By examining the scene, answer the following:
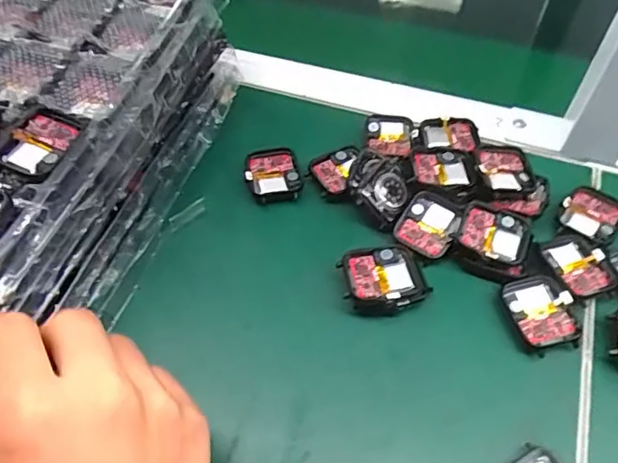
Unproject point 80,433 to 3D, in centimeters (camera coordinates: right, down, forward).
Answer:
(-7.5, 6.7, 17.3)

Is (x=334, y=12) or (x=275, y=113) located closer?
(x=275, y=113)

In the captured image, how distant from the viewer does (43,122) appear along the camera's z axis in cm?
29.0

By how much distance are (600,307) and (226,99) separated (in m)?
0.294

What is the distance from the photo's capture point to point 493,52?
2.737 feet

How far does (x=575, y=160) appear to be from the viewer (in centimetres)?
39.2

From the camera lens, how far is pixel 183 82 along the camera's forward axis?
0.370 meters

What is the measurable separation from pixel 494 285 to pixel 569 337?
0.050m

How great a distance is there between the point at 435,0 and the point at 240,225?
1787 mm

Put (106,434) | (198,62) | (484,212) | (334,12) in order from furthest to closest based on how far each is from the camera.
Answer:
(334,12) > (198,62) > (484,212) > (106,434)

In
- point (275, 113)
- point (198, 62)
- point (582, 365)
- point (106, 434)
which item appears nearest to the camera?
point (106, 434)

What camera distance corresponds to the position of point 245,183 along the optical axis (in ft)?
1.204

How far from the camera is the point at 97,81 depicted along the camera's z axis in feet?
1.052

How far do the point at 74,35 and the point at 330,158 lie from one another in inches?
7.25

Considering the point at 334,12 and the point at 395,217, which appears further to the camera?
the point at 334,12

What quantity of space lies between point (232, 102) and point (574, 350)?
29.2cm

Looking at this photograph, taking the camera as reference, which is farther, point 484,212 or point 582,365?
point 484,212

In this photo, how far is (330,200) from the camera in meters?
0.366

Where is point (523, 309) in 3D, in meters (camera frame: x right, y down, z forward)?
(0.127, 0.046, 0.312)

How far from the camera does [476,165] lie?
36.2cm

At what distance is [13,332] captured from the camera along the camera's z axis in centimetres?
19.6

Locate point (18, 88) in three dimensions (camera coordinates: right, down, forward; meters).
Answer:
(-0.174, -0.086, 0.317)

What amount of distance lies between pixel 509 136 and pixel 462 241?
12.4 centimetres
